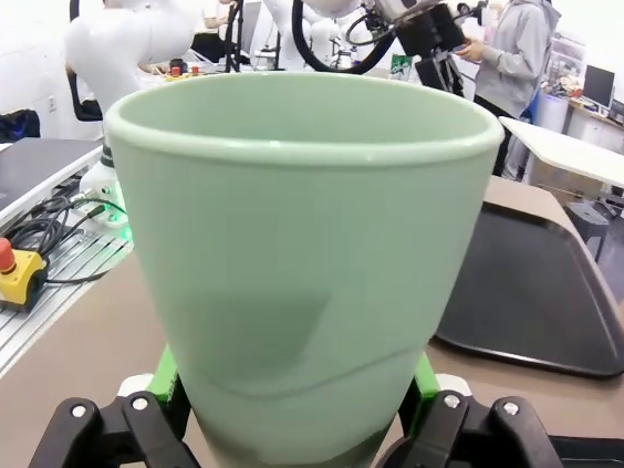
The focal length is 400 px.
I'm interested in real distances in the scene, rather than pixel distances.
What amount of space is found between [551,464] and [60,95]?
3.444 metres

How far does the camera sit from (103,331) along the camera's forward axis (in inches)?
12.15

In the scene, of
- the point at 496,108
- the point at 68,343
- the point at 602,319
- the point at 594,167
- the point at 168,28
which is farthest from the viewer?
the point at 496,108

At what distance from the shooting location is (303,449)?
92mm

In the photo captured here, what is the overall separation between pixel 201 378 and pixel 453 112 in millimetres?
87

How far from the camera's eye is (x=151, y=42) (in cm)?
58.3

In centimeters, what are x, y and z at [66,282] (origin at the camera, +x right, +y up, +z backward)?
(-38.7, -7.6, -54.7)

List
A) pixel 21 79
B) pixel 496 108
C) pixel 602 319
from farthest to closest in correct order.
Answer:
pixel 21 79
pixel 496 108
pixel 602 319

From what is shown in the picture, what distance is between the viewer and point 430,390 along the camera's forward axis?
0.103m

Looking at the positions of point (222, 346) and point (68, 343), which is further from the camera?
point (68, 343)

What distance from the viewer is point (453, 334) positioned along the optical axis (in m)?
0.350

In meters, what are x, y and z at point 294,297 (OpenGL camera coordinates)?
(-0.003, -0.010, -0.063)

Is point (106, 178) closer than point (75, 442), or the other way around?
point (75, 442)

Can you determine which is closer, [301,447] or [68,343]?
[301,447]

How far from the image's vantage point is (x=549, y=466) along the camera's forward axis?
6.7 centimetres

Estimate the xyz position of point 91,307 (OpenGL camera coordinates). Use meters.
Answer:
(-0.207, -0.068, -0.332)

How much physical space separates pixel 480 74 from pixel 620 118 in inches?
101.87

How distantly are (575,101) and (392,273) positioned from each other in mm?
4268

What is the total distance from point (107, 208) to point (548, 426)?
735 millimetres

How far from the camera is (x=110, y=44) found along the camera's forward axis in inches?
20.67

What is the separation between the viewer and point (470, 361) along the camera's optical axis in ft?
1.066

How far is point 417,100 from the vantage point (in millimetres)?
104

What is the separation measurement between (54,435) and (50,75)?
3.312m
